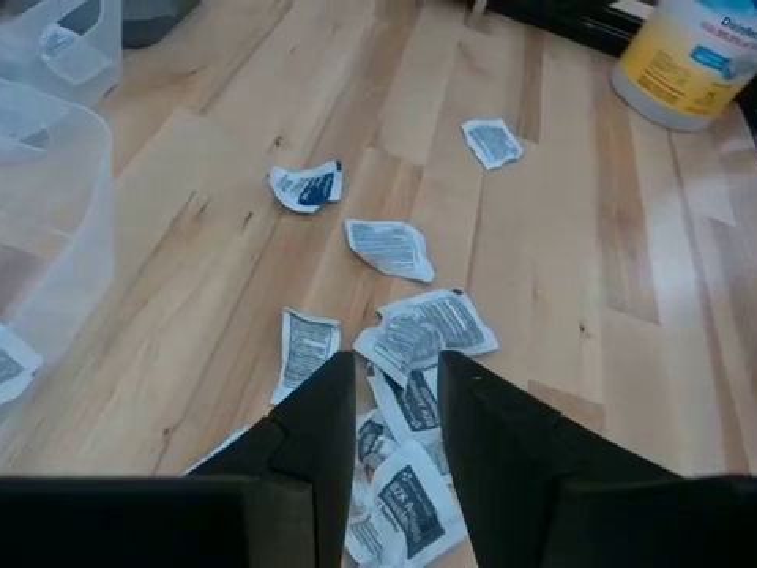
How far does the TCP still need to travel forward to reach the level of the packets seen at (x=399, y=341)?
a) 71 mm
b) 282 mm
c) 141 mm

c)

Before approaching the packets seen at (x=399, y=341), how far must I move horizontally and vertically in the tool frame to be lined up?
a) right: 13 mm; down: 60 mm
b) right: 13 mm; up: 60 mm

a)

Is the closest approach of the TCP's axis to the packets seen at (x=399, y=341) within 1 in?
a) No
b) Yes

a)

